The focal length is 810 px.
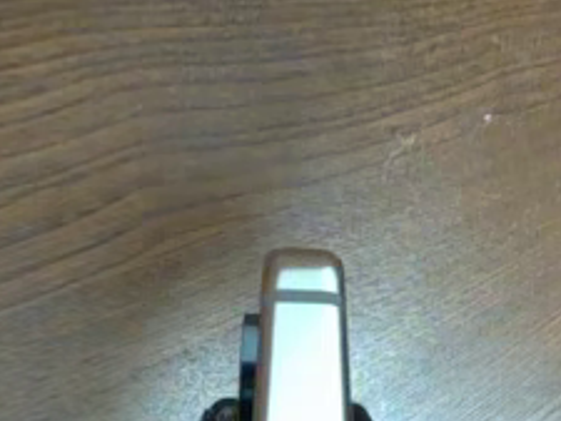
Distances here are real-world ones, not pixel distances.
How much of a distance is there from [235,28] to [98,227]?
2.39 inches

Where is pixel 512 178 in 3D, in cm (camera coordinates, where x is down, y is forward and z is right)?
(-1.3, 30.8, 8.9)

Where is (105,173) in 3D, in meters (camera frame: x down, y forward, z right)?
(-0.009, 0.187, -0.040)

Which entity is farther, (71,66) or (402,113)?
(402,113)

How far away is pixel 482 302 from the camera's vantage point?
31.0 cm

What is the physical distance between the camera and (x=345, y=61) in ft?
0.767

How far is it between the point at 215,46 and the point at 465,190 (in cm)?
12.4

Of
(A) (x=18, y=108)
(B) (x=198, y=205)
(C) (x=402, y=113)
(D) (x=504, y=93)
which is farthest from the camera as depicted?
(D) (x=504, y=93)

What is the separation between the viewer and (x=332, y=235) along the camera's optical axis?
244 mm

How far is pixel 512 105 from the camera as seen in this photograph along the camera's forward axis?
30.0 cm

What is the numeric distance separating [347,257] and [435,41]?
77mm

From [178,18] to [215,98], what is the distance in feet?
0.075

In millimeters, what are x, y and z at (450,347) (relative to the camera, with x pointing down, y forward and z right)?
(50, 298, 62)

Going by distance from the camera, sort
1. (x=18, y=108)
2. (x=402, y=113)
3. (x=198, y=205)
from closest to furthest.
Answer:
(x=18, y=108) → (x=198, y=205) → (x=402, y=113)

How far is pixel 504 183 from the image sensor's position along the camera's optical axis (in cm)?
30.5

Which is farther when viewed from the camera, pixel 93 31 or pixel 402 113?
pixel 402 113

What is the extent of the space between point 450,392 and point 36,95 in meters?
0.197

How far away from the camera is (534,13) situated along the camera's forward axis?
0.984 ft

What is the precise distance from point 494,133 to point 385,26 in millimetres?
75

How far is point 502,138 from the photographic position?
29.8 cm

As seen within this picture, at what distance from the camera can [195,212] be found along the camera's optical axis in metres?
0.207

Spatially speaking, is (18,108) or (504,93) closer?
(18,108)

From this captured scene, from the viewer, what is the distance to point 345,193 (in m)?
0.244
